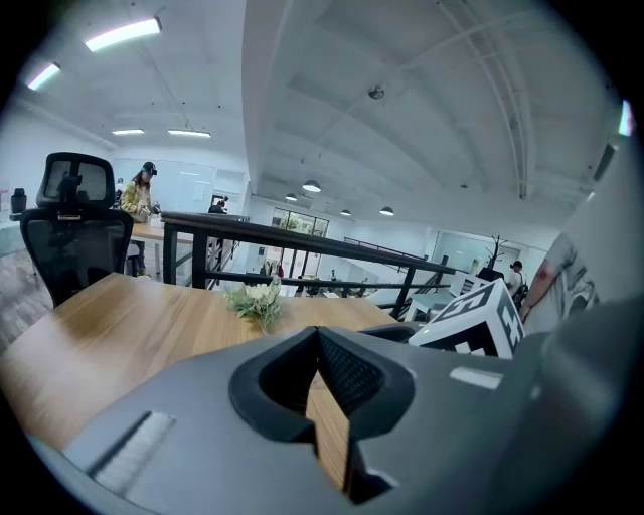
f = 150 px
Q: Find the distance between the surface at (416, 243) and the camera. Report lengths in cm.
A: Around 589.9cm.
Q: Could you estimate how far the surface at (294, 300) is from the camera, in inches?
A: Approximately 24.1in.
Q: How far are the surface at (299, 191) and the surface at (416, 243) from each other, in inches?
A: About 225.3in, straight-line.
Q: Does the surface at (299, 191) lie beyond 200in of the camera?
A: yes
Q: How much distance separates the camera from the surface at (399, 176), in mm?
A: The camera is 4753mm from the surface at (399, 176).
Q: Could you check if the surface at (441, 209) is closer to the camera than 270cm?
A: no
